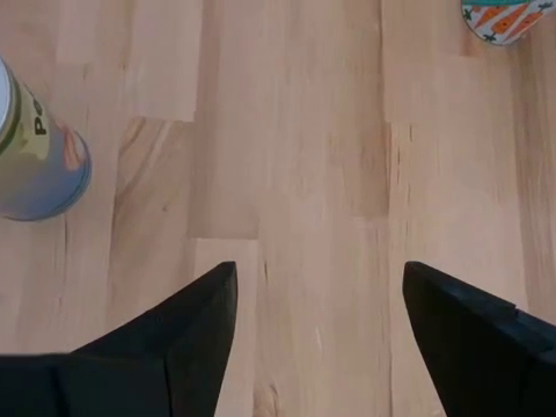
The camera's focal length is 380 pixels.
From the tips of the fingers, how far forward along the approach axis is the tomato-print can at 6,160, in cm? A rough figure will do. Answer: About 6 cm
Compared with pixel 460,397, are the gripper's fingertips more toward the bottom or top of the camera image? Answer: Top
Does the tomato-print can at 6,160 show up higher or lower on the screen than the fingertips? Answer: Higher
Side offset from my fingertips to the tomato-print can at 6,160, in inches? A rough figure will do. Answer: 5 in left
